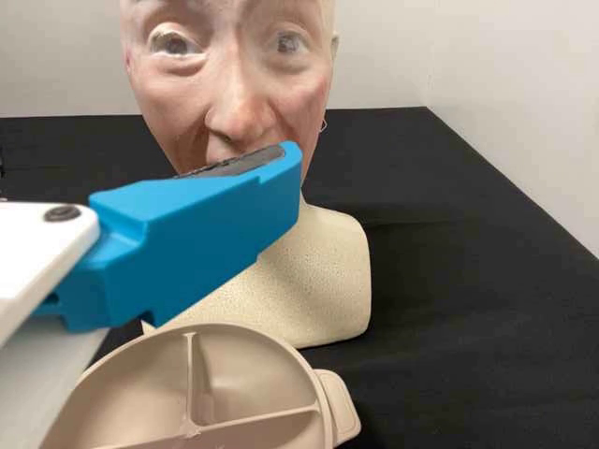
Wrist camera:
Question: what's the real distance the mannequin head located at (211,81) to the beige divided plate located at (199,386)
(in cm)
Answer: About 21.3 centimetres.

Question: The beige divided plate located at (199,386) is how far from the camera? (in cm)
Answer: About 29.3 centimetres.

